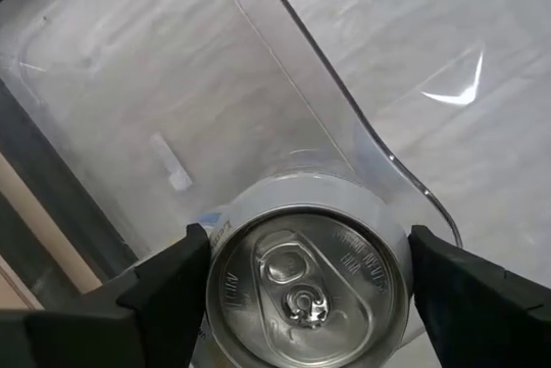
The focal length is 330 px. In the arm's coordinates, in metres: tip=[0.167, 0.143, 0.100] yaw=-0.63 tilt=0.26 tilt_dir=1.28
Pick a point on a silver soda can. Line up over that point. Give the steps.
Silver soda can: at (305, 286)
Going straight down, the gripper lands at: (313, 244)
Error right in the picture: about -0.002 m
Error up in the picture: about -0.009 m
Picture right, in the arm's axes = (cos(yaw), sin(yaw)) = (cos(-0.63), sin(-0.63)) = (0.808, -0.589)
Picture up, in the arm's axes = (-sin(yaw), cos(yaw)) = (0.589, 0.808)
Move = error right * picture right + error up * picture up = -0.002 * (0.808, -0.589) + (-0.009) * (0.589, 0.808) = (-0.007, -0.006) m
New position = tip + move = (0.167, 0.143) + (-0.007, -0.006) = (0.160, 0.137) m
Length of the move = sqrt((-0.007)^2 + (-0.006)^2) = 0.009 m
Lined up before moving (within 0.02 m)? 0.009 < 0.02, so yes
